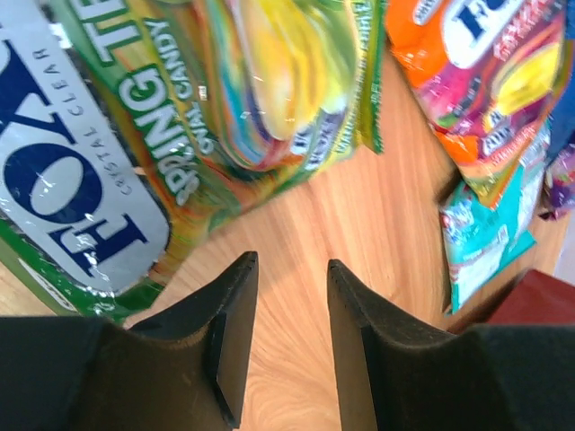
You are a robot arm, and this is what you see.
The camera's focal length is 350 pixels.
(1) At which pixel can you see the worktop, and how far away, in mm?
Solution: x=359, y=215, 215mm
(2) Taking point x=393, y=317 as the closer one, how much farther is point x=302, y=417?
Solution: Point x=302, y=417 is more remote from the camera than point x=393, y=317 by 188mm.
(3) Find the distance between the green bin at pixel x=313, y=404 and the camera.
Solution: I'd need a view that shows the green bin, and this one doesn't.
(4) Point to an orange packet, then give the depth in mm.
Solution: x=476, y=72, 190mm
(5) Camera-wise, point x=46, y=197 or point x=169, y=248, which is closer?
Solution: Comparing point x=46, y=197 with point x=169, y=248, the nearer to the camera is point x=46, y=197.
